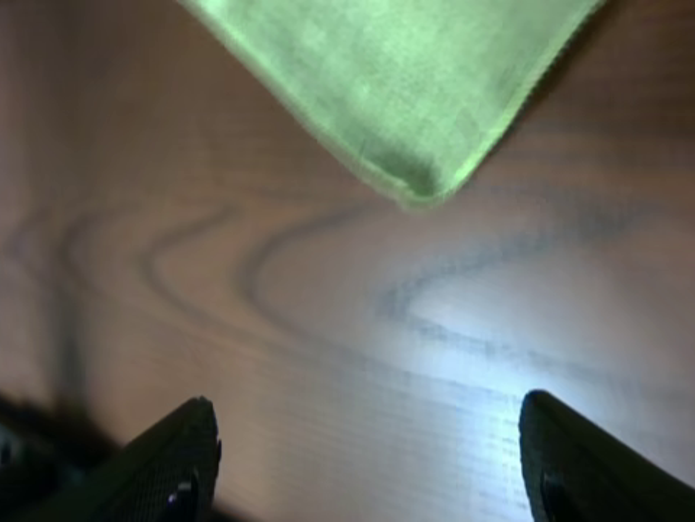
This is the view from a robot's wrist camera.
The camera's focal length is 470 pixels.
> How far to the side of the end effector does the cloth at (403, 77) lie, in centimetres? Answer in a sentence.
To line the gripper up with the cloth at (403, 77), it needs to move 1.7cm right.
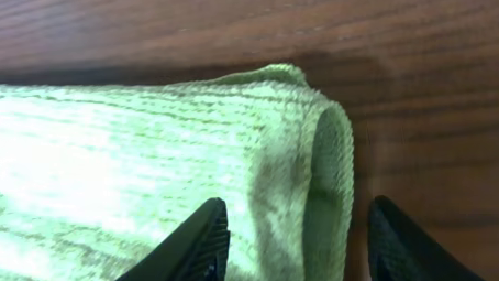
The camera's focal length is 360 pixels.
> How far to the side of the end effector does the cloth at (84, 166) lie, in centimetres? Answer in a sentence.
To line the gripper up with the cloth at (84, 166), it needs to move 7.9cm left.
